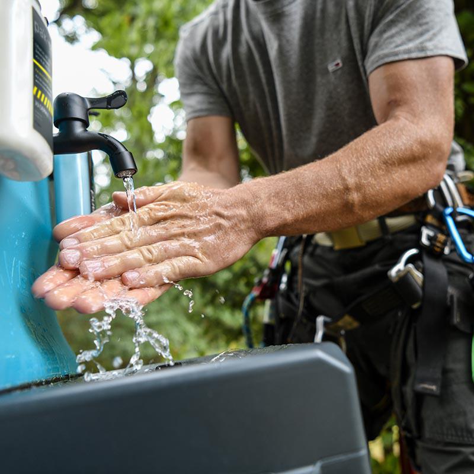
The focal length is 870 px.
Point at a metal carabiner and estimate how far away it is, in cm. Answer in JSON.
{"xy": [407, 279], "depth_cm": 143.4}
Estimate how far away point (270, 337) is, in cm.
176.6
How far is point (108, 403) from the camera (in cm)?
84.2
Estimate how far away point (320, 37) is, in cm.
159.0
